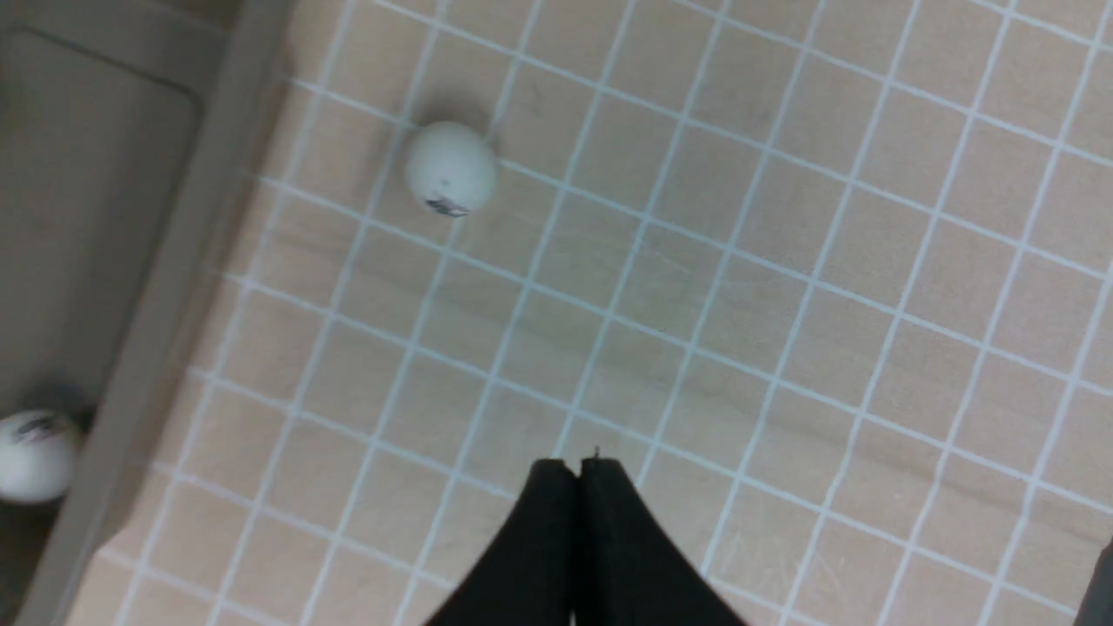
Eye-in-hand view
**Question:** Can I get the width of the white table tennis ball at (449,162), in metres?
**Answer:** 0.04 m

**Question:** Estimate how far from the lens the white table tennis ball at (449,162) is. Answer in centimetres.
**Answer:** 32 cm

